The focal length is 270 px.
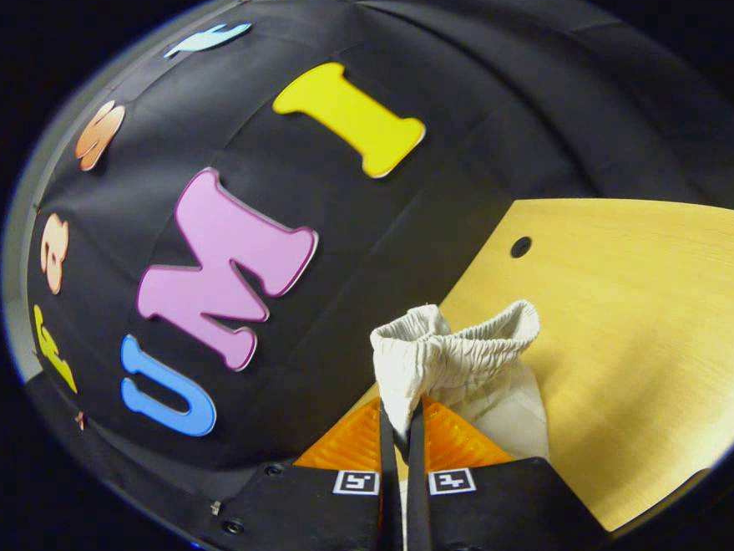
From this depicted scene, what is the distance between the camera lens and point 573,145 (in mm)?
491

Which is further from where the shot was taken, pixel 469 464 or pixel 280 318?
pixel 280 318

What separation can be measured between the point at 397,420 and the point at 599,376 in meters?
0.277

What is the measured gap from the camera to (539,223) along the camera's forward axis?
51.7 cm

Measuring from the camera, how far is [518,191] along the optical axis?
2.053 ft

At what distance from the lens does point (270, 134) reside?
1.366ft

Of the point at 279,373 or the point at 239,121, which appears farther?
the point at 279,373

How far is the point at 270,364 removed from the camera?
52.9 cm

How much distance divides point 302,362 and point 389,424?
0.484m

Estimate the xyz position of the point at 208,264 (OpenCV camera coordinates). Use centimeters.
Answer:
(-30.3, -2.5, 44.6)

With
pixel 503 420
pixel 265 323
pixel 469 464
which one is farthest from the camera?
pixel 265 323

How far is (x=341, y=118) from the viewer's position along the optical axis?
1.445ft

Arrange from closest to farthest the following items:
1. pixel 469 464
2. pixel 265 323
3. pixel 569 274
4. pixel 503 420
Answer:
pixel 469 464
pixel 503 420
pixel 569 274
pixel 265 323

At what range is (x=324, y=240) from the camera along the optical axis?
0.499 meters

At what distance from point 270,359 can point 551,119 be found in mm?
1005

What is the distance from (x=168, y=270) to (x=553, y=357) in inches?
26.75

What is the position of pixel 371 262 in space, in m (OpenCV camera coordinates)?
(0.008, -0.030, 0.538)

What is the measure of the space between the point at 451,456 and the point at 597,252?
1.446 ft

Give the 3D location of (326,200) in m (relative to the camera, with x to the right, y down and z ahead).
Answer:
(-0.077, -0.160, 0.482)

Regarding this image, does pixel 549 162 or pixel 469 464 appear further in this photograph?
pixel 549 162

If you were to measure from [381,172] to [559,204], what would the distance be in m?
0.414

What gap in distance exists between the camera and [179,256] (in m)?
0.424

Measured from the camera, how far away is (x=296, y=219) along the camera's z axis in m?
0.472
